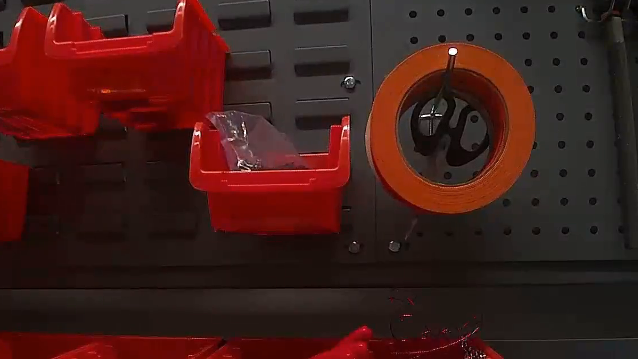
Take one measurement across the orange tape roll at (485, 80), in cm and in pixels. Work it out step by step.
Real span ≈ 11.4 cm
Edges: (366, 128), (534, 128)
Span in the image = 534 - 366 = 168 px
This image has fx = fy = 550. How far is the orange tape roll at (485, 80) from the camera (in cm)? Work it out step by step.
Distance = focal length * real span / span in the image = 550 * 11.4 / 168 = 37.3 cm
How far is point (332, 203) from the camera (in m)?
0.358
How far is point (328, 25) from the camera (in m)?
0.510
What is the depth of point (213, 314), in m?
0.526
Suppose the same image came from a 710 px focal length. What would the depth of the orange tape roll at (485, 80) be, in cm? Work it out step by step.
Distance = focal length * real span / span in the image = 710 * 11.4 / 168 = 48.2 cm
